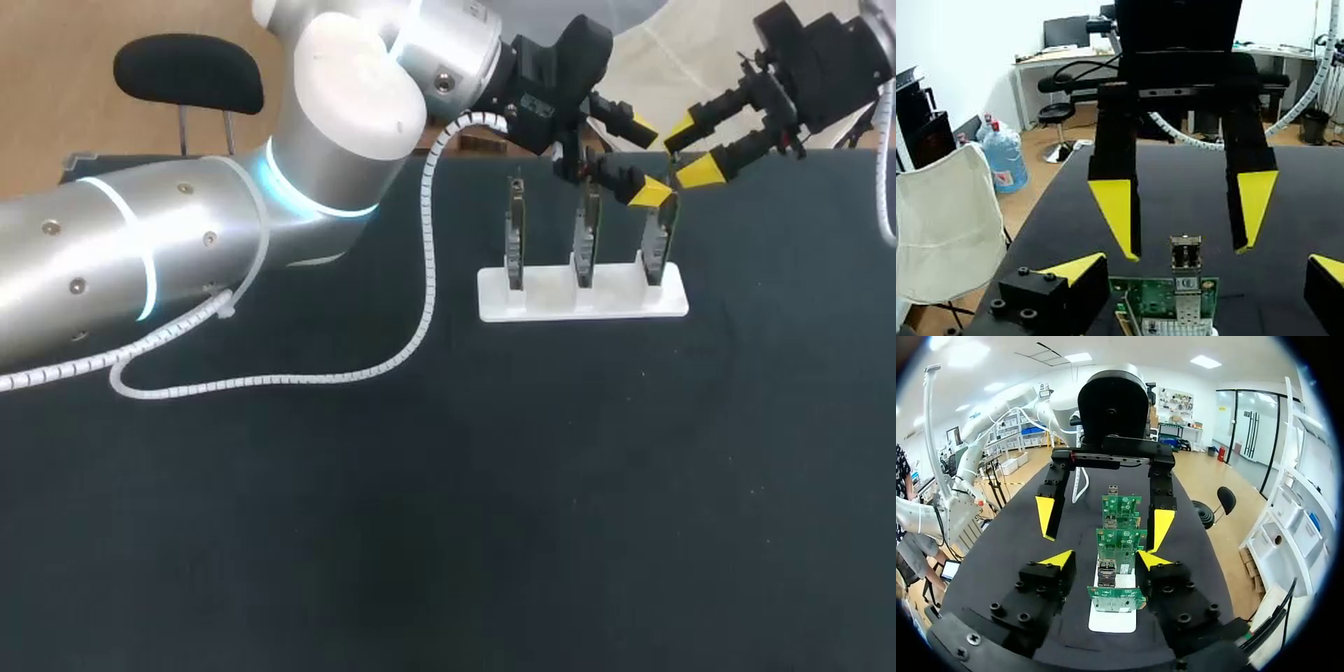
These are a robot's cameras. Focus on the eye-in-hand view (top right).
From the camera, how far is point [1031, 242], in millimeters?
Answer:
391 mm
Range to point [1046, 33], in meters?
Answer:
2.877 m
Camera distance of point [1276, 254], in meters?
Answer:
0.301 m
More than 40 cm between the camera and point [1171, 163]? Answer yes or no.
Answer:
Yes
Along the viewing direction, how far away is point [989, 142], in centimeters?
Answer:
175.0 cm
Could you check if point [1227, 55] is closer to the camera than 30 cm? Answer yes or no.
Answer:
Yes
